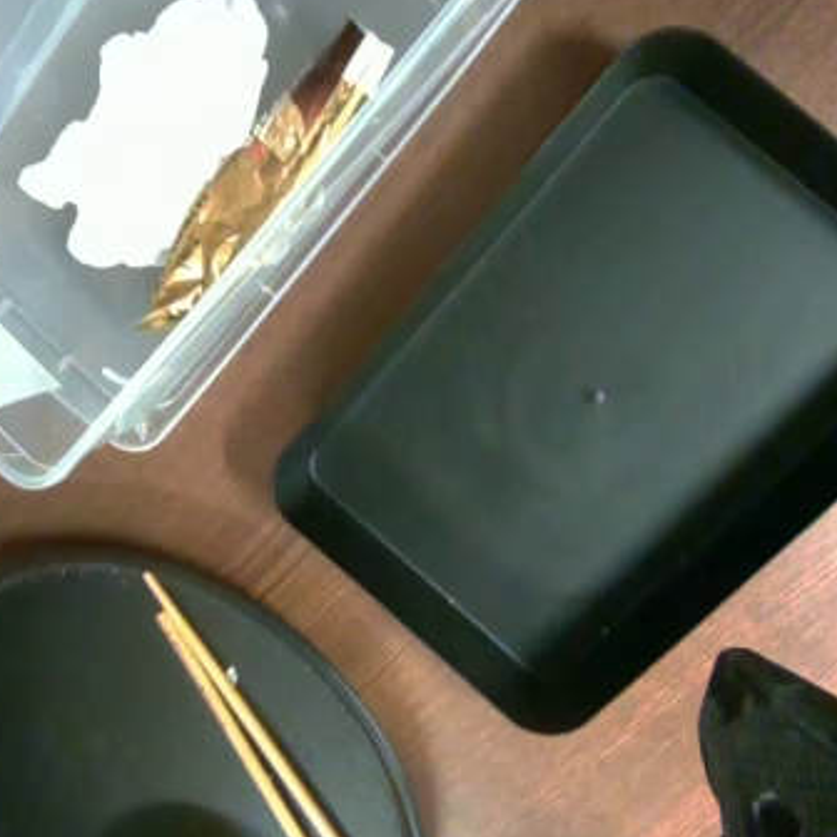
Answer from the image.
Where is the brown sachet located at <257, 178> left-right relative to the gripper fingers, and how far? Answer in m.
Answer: 0.028 left
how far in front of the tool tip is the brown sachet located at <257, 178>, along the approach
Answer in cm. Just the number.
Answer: 30.9
